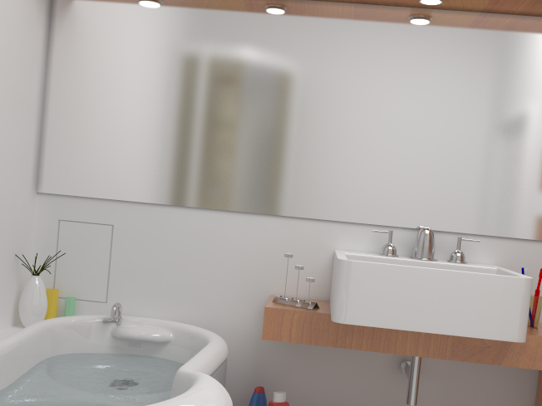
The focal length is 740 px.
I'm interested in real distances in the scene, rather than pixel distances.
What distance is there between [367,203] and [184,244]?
0.77 metres

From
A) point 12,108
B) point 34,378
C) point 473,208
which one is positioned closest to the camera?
point 34,378

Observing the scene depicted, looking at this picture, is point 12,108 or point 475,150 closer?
point 12,108

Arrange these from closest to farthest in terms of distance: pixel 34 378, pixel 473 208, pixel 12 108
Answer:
1. pixel 34 378
2. pixel 12 108
3. pixel 473 208

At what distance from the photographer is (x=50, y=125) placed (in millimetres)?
3113

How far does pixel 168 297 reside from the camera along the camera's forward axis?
3085mm

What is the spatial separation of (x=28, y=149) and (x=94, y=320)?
29.4 inches

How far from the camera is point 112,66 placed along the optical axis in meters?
3.10

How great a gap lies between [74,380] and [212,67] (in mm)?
1380

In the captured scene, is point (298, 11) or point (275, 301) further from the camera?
point (298, 11)

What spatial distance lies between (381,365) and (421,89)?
3.74 ft

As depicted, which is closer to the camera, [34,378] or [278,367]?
[34,378]

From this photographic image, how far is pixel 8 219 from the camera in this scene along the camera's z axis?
2.85m

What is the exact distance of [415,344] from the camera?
266 cm

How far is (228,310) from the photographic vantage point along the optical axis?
3067 mm

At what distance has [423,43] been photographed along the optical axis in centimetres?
301

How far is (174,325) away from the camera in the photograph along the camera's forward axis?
9.68ft

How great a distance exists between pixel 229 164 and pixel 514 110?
116 centimetres

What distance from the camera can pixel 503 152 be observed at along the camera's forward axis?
299 centimetres

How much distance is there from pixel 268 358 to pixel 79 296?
0.84m

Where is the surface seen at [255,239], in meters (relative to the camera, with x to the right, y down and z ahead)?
(-0.06, 0.15, 3.06)

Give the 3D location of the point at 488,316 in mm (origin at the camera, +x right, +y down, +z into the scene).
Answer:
(725, 381, 2461)

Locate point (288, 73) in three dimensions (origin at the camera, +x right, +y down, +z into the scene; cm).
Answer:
(7, -53, 305)
